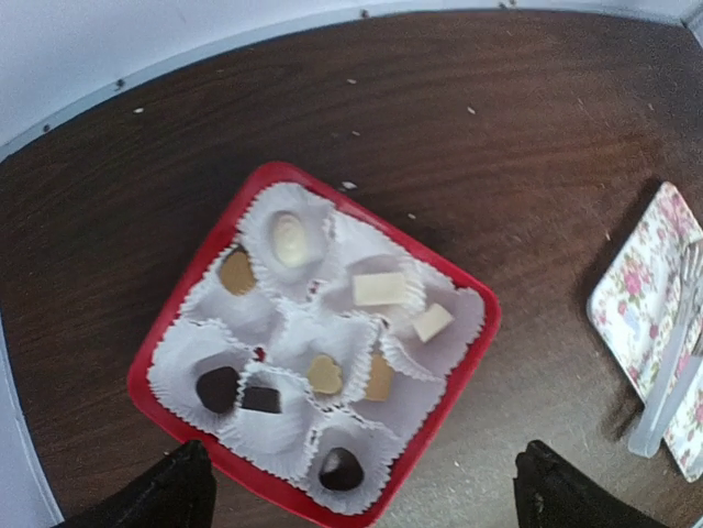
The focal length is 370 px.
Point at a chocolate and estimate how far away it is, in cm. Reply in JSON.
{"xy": [324, 375], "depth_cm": 24.6}
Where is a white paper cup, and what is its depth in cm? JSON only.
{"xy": [188, 364], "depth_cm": 23.5}
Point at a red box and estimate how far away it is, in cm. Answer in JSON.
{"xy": [271, 177], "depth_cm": 22.8}
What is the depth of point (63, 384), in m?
0.240
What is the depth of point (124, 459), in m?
0.237
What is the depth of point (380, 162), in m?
0.292
